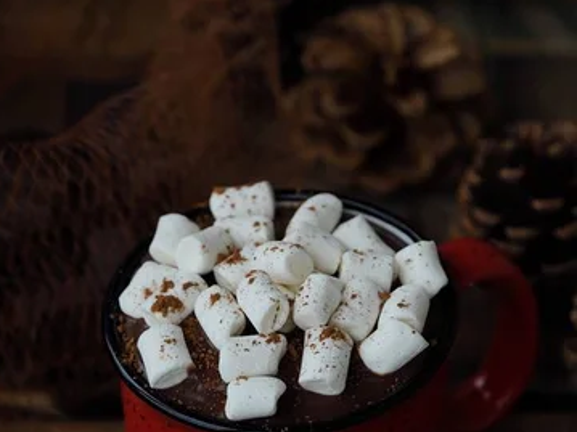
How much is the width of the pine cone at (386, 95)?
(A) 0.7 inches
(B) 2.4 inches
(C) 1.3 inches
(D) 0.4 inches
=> (B)
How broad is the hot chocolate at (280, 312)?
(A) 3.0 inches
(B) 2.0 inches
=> (A)
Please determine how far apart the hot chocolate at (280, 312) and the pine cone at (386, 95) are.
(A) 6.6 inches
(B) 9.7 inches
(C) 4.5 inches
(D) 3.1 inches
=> (A)
